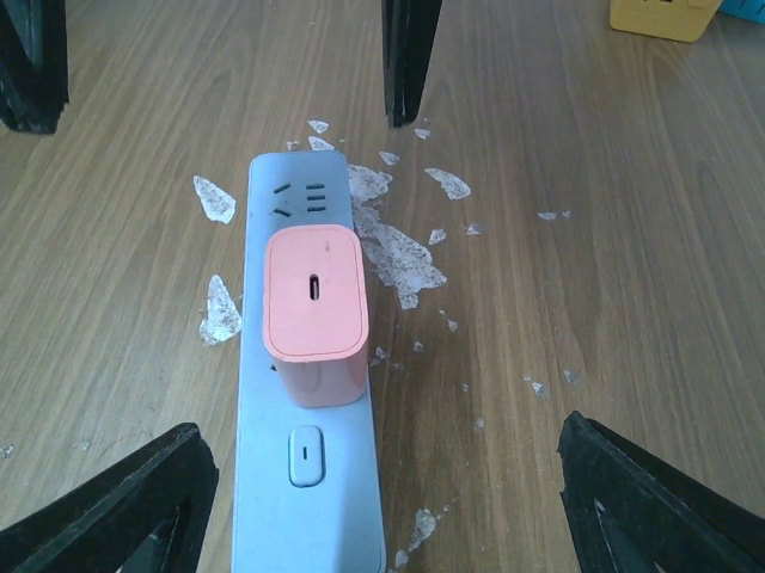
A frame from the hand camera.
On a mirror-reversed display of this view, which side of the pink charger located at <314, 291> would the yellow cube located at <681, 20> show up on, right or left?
left
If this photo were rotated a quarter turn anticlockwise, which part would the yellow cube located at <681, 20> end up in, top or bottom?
top
